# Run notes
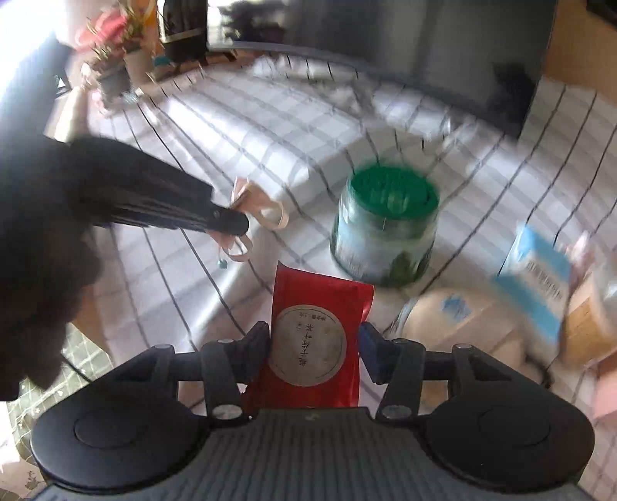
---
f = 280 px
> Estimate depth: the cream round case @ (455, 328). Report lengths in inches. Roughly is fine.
6 inches
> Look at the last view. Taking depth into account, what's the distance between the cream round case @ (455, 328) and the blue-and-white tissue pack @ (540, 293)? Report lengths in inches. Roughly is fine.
4 inches
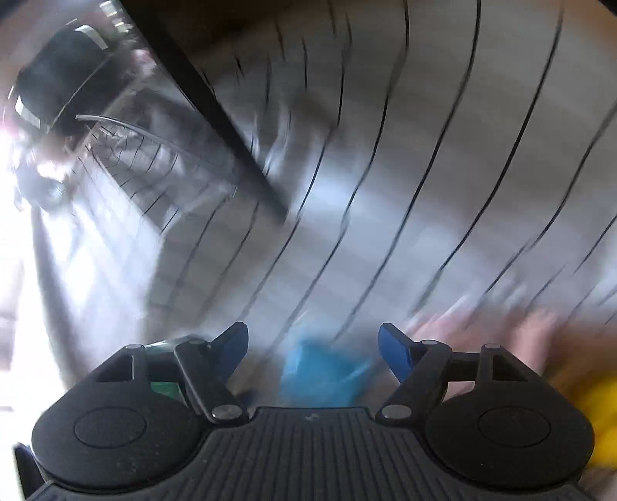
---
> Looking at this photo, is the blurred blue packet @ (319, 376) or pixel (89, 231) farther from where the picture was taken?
Pixel (89, 231)
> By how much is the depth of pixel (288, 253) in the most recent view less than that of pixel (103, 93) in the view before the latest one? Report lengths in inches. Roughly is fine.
9 inches
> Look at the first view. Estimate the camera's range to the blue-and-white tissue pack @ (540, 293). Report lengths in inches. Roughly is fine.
7 inches
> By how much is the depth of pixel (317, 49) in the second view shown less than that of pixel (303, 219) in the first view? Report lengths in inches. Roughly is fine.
3 inches
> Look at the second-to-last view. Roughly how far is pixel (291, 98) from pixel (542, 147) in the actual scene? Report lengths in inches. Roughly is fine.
14 inches
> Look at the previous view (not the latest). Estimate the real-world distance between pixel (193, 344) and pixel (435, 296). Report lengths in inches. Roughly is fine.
7 inches
